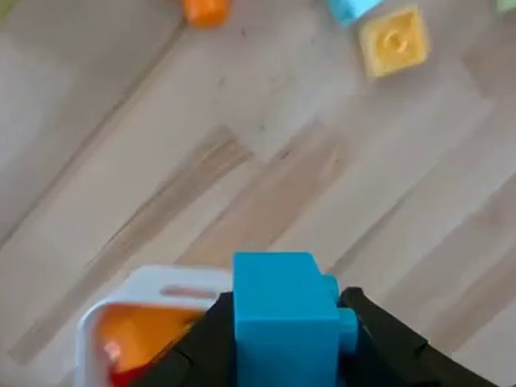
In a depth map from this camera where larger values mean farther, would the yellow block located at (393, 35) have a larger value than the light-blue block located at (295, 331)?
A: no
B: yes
B

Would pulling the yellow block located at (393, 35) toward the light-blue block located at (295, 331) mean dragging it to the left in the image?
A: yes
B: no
A

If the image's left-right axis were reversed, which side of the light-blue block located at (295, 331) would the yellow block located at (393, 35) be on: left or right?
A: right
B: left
B

